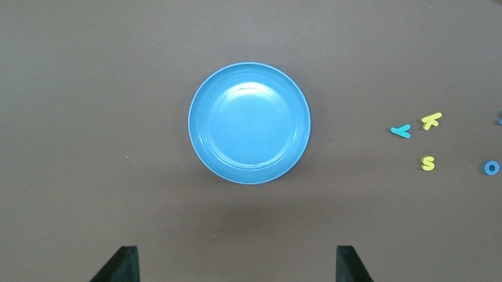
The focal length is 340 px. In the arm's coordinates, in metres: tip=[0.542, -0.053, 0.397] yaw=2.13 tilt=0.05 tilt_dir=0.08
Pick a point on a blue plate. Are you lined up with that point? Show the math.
Blue plate: pixel (248, 116)
Going straight down, the gripper lands at: (259, 132)
Offset right in the picture ≈ -0.017 m
Offset up in the picture ≈ 0.027 m
Picture right, in the arm's axes = (cos(yaw), sin(yaw)) = (cos(2.13), sin(2.13)) = (-0.531, 0.848)
Picture up, in the arm's axes = (-sin(yaw), cos(yaw)) = (-0.848, -0.531)
Move = offset right × picture right + offset up × picture up = -0.017 × (-0.531, 0.848) + 0.027 × (-0.848, -0.531) = (-0.014, -0.029) m
Goal = tip + move = (0.542, -0.053) + (-0.014, -0.029) = (0.528, -0.082) m
Distance to move = √((-0.014)² + (-0.029)²) = 0.032 m
Lined up (within 0.02 m)? 0.032 ≥ 0.02, so no
